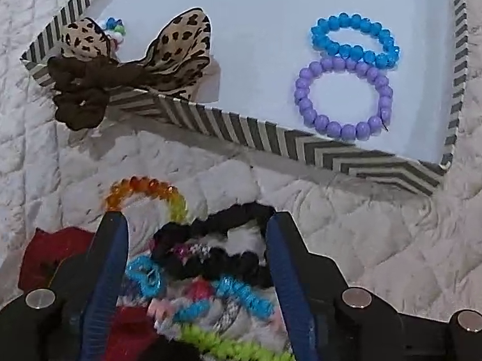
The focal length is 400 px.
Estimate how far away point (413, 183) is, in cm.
19.2
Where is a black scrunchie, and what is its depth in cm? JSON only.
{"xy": [245, 268], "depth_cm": 18.3}
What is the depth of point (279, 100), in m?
0.264
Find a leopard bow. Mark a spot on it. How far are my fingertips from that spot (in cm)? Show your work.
Where the fingertips would meet: pixel (193, 231), depth ≈ 12.9 cm
Leopard bow: pixel (85, 71), depth ≈ 26.4 cm
Ahead = object depth − fingertip depth = 26.4 − 12.9 = 13.5 cm
Right of the fingertips ≈ -7.3 cm
Down from the fingertips ≈ -7.2 cm
Total distance = √(ahead² + right² + down²) = √(13.5² + (-7.3)² + (-7.2)²) = 17.0 cm
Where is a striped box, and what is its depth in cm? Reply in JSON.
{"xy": [419, 176], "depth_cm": 18.3}
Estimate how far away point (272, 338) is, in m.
0.174
